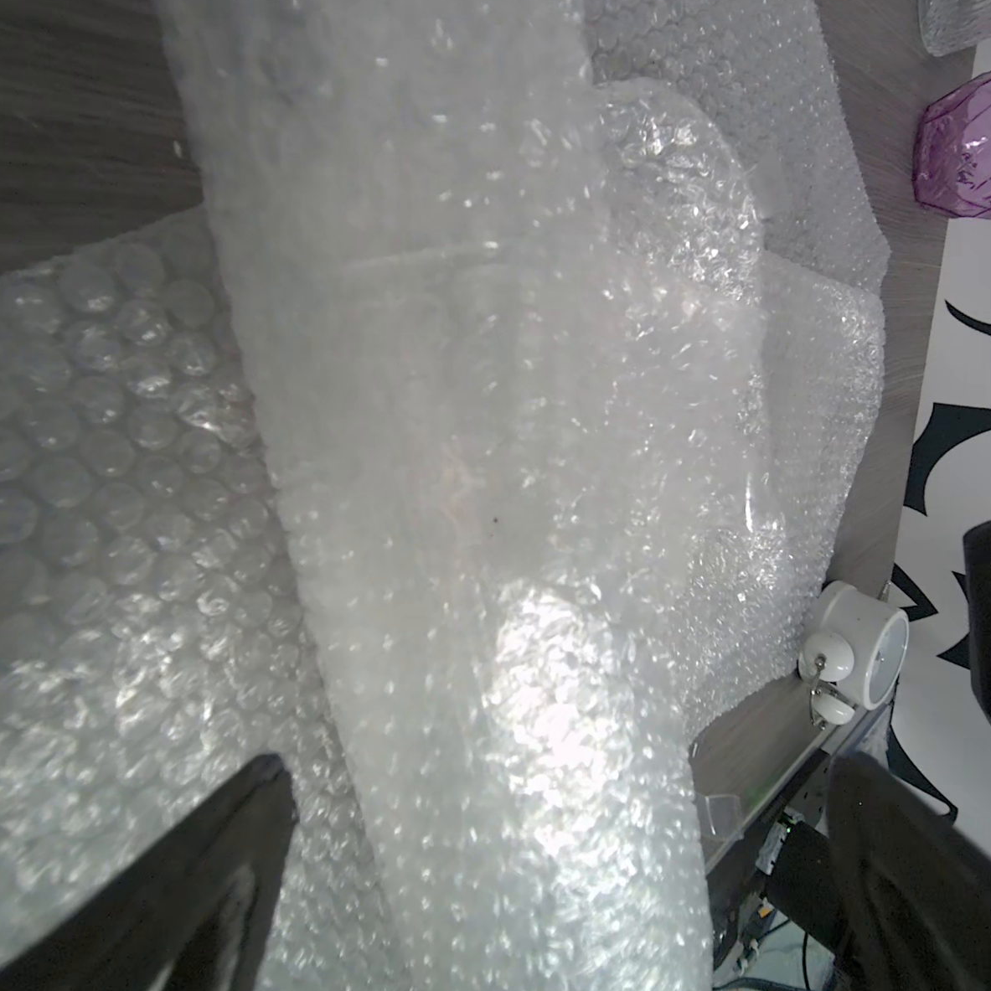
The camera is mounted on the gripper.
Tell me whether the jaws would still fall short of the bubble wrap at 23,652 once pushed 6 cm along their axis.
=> no
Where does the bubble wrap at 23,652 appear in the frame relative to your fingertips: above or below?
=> above
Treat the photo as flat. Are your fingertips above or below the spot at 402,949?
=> above
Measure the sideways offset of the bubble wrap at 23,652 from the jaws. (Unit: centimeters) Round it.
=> left by 11 cm
